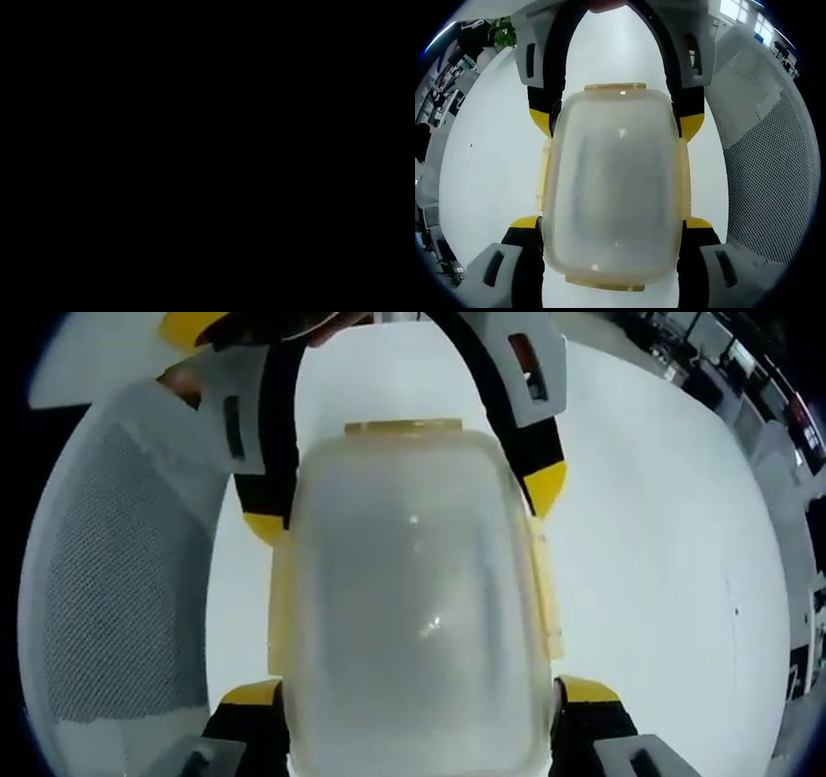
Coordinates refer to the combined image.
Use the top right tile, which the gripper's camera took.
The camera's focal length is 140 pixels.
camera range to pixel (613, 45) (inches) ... 11.2
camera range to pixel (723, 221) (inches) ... 5.2
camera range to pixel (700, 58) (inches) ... 2.0
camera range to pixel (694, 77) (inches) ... 2.5
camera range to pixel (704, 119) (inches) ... 7.2
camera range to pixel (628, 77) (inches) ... 9.0
